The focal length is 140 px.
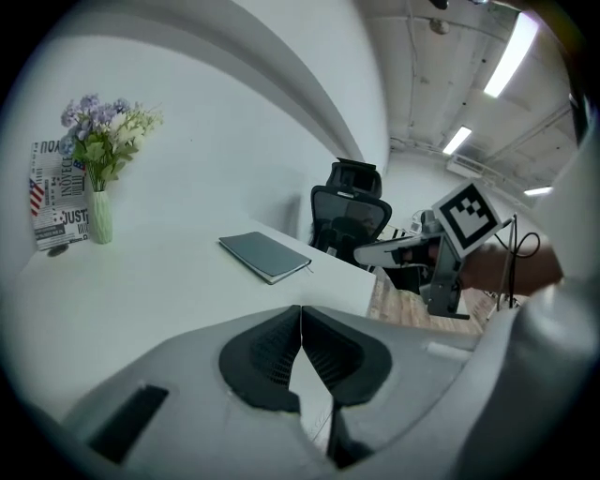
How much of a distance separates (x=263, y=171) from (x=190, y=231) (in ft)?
1.423

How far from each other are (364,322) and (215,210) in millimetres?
606

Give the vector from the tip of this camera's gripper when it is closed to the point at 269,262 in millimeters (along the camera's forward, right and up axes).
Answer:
(206, -78, -3)

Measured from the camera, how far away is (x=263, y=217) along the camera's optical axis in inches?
29.86

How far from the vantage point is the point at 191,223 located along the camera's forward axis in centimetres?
45.0

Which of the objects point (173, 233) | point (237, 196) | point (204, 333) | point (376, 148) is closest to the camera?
point (204, 333)

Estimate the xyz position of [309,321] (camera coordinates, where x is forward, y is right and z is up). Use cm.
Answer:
(9.3, 0.7, -5.9)

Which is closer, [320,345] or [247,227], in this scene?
[320,345]

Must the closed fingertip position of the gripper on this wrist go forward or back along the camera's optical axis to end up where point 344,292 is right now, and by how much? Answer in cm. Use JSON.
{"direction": "forward", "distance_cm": 17.7}

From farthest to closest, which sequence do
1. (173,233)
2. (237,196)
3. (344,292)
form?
(237,196) > (173,233) > (344,292)

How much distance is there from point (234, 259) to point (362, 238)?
73.3cm

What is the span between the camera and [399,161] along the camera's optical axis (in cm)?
347.6

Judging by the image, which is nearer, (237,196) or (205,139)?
(205,139)

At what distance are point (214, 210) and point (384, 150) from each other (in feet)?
11.587

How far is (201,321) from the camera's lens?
14.9 cm

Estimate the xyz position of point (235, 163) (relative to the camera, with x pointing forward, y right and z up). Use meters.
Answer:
(0.512, -0.263, 0.308)

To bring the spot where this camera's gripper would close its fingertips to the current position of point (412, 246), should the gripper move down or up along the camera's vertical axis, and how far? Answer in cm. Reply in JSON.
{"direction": "up", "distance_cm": 4.5}

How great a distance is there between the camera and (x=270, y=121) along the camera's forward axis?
546 mm

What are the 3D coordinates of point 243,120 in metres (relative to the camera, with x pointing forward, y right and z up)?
(0.450, -0.228, 0.476)

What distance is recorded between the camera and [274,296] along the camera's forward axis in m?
0.233

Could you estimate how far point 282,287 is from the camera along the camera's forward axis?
26.2 cm

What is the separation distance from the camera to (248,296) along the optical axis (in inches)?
8.59

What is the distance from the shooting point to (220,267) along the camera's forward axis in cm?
26.9

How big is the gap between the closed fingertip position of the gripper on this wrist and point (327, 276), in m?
0.237

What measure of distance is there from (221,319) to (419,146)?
506.0 centimetres

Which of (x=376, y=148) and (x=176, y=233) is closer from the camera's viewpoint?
(x=176, y=233)

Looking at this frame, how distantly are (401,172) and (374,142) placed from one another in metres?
2.871
